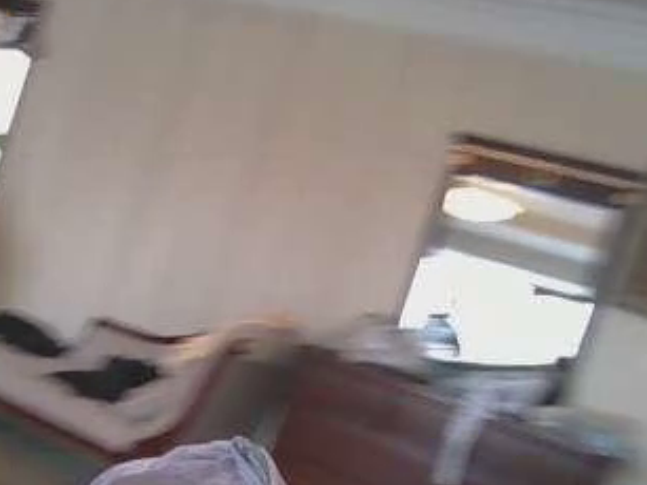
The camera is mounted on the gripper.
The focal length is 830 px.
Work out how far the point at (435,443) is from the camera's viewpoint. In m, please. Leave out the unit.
2.947
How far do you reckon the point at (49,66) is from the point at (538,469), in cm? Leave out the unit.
318.1
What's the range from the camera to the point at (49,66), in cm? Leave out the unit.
438.3
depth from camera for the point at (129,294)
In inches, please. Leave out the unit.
157.8
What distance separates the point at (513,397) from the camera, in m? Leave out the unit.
2.948
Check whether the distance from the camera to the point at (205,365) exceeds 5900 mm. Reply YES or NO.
NO
